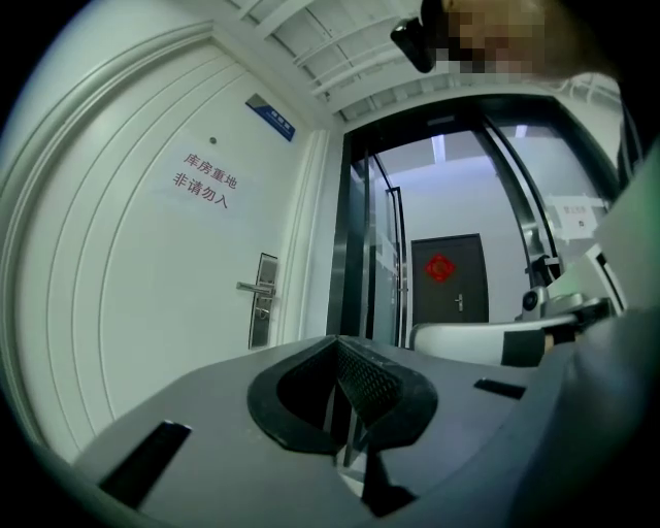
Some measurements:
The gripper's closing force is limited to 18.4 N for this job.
Need depth of the dark door at (447, 292) from the camera. Measure in m. Roughly is fine.
Approximately 2.50 m
Please report the distance between the lens and pixel (366, 265). Measure in m. Roughly is fine.
Approximately 0.76 m
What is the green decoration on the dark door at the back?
The decoration on that door is red, not green, and it is diamond-shaped.
Tell me the distance from the camera to pixel (295, 155). Measure in m. Roughly is fine.
Approximately 0.68 m
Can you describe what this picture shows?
A wide-angle indoor view shows a white door with a Chinese notice on the left, a glass doorway leading to a dark door beyond, and grey and black gripper parts in the foreground.
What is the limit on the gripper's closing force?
18.4 N
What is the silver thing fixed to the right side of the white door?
It is a door handle with a lock plate.
how far away is the dark door at (447, 292) from pixel (224, 204)
Measure in m. Roughly is fine.
Approximately 3.33 m
